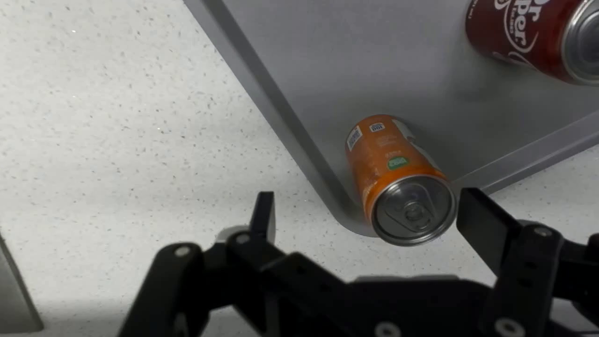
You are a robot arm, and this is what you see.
<question>I'm curious how wide the orange can is. In centimetres, please. Answer in a sentence.</question>
<answer>Edge to edge, the orange can spans 5.1 cm.</answer>
